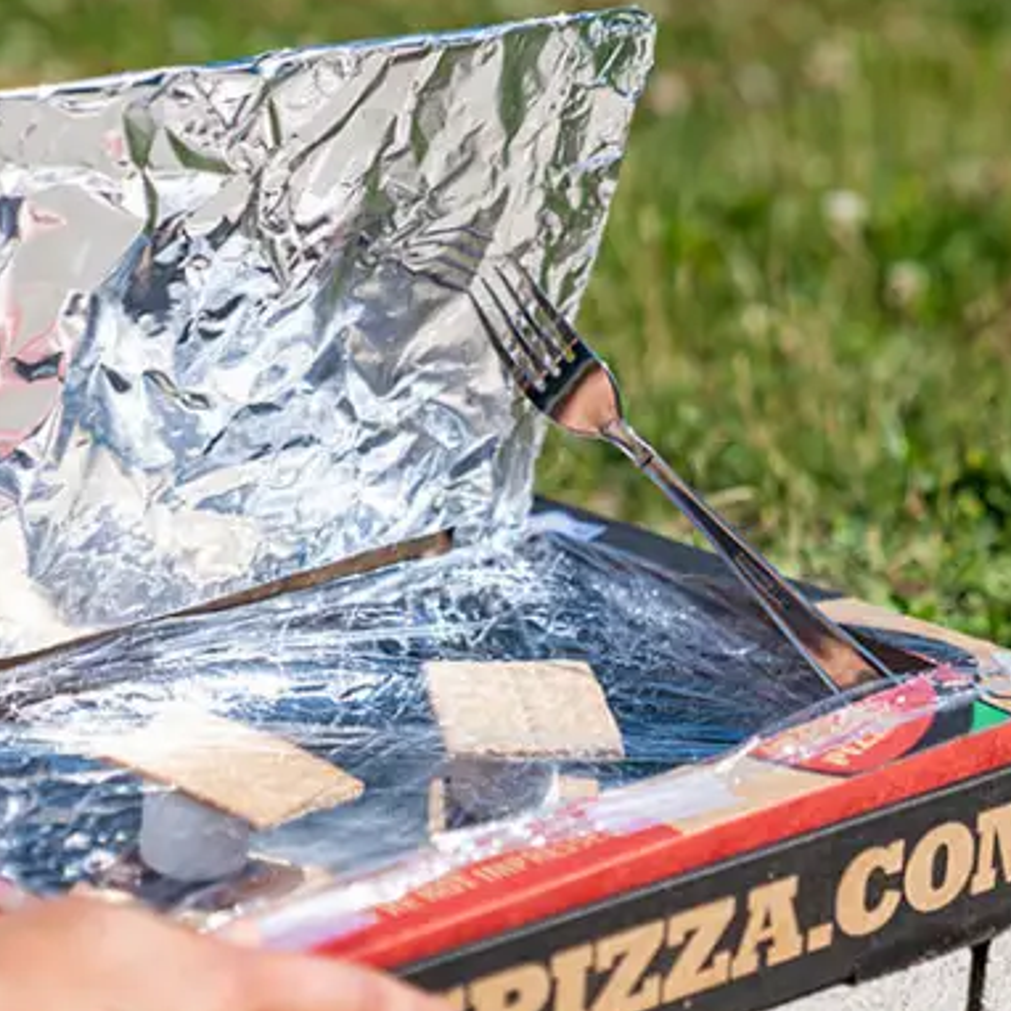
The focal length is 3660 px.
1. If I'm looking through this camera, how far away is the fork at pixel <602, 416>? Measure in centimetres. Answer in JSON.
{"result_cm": 116.6}
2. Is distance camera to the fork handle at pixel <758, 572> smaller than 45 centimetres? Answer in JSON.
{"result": false}
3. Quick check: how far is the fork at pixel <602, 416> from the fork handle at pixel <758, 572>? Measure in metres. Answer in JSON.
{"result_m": 0.077}
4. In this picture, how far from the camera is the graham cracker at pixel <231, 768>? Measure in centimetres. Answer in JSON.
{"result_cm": 105.9}
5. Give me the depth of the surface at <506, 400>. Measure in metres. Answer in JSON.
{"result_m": 1.196}
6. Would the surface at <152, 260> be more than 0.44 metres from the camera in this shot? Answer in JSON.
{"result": true}
